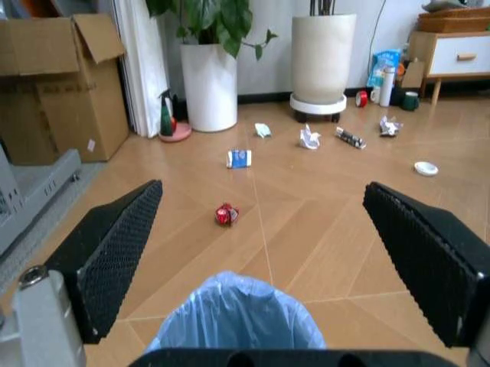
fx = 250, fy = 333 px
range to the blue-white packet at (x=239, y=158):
1.253 meters.
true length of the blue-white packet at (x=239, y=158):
0.120 meters.
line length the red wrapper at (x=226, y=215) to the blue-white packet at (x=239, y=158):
0.389 meters.
